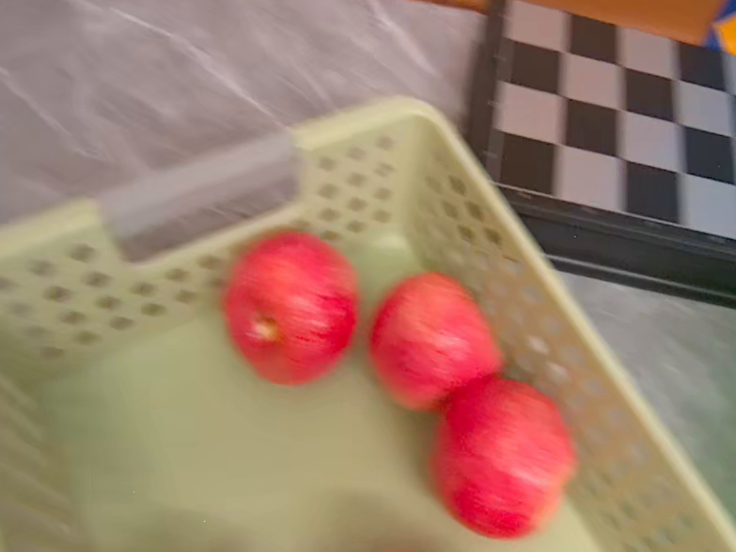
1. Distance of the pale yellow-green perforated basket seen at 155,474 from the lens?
It's 28.4 centimetres away.
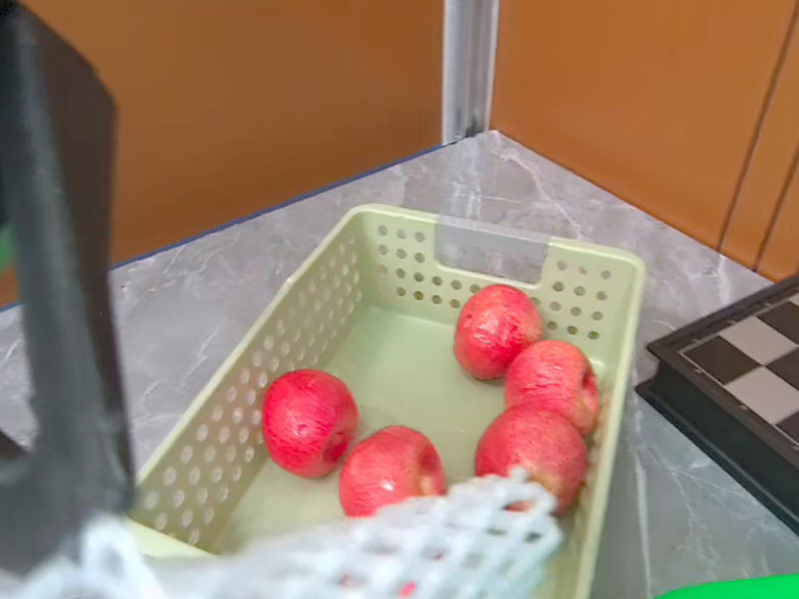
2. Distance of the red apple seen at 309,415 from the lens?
It's 40.1 centimetres away.
